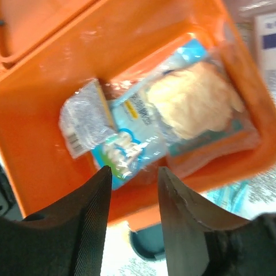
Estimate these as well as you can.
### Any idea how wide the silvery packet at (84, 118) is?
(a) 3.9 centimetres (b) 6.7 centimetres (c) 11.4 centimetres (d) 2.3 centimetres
b

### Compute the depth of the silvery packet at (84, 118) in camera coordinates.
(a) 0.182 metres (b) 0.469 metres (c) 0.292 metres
c

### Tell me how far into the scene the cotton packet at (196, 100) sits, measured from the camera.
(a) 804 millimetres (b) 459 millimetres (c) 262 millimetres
c

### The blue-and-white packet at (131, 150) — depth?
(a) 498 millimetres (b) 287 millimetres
b

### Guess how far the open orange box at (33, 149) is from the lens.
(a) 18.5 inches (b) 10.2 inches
b

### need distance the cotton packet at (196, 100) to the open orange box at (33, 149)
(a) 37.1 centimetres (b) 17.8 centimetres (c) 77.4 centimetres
b

